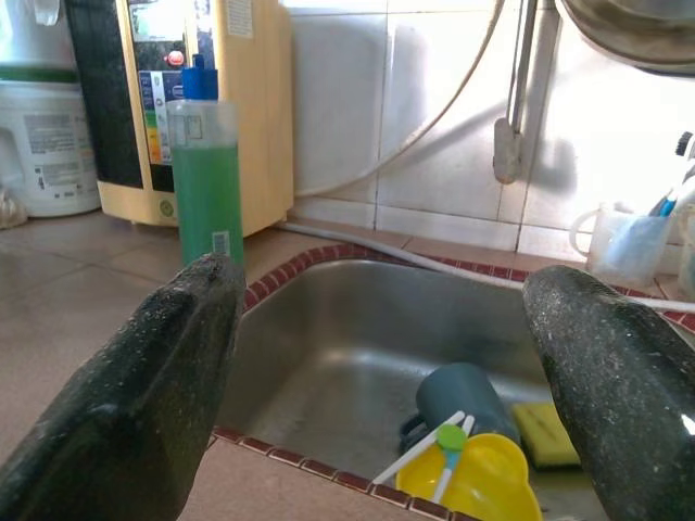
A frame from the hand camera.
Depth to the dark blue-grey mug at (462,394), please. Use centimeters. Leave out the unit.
42.6

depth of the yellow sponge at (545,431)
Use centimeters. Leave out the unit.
44.2

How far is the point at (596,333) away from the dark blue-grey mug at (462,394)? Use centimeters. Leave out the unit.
37.9

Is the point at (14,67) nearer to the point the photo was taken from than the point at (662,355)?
Nope

